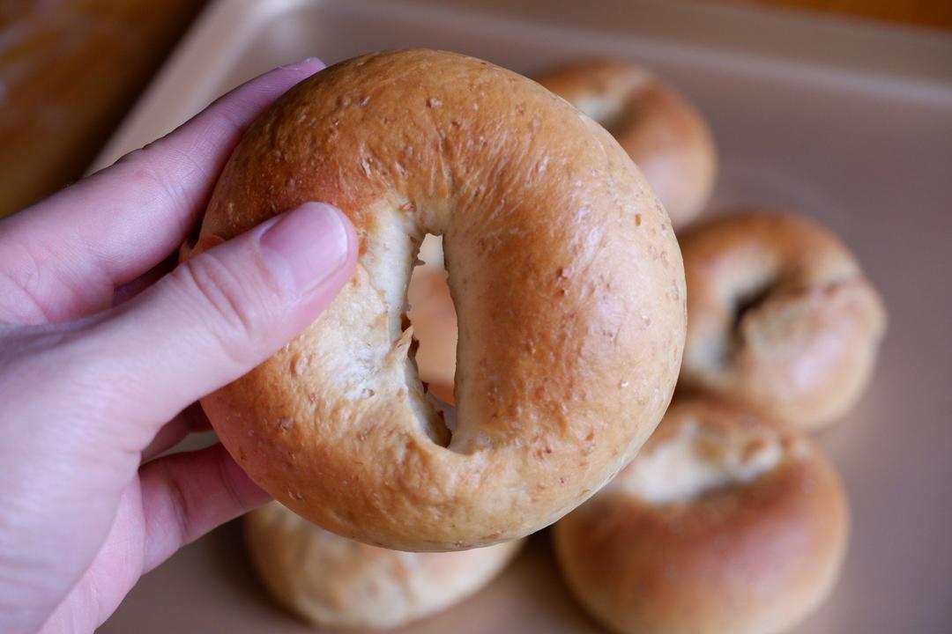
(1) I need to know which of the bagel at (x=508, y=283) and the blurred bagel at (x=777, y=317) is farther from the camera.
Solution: the blurred bagel
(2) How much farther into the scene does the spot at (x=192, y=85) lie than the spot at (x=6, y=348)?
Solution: 12.4 inches
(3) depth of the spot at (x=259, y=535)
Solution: 17.5 inches
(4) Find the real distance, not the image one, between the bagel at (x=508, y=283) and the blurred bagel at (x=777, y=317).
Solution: 8.7 inches
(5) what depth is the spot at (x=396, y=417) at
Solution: 11.1 inches
